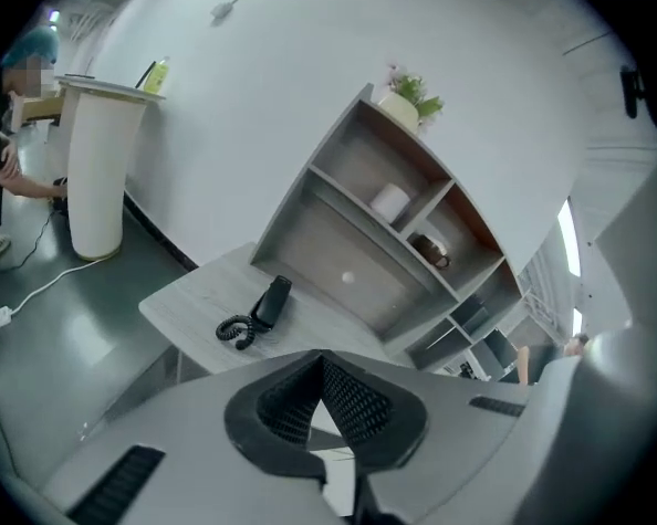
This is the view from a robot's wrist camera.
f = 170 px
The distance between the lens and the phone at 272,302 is 34.9 cm.
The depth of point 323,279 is 63.8 cm.
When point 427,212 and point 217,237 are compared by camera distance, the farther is point 217,237.
